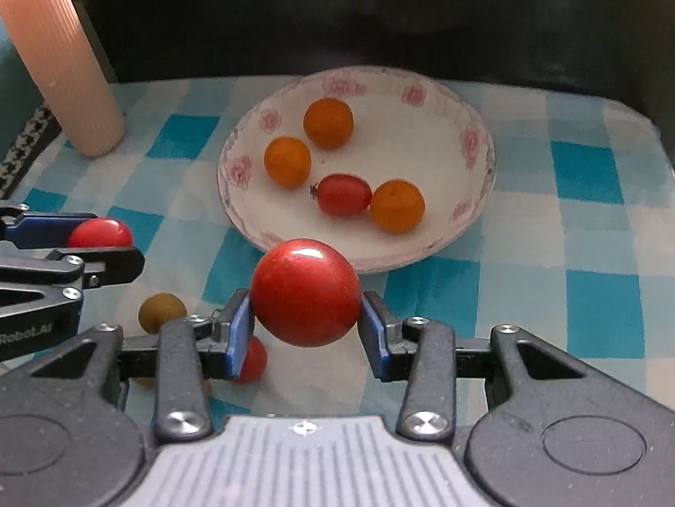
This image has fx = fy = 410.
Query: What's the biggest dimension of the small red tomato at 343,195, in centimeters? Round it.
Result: Probably 4 cm.
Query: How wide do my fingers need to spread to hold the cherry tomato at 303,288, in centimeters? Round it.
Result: About 4 cm across.
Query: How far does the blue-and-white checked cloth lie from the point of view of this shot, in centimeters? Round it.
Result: Roughly 22 cm.
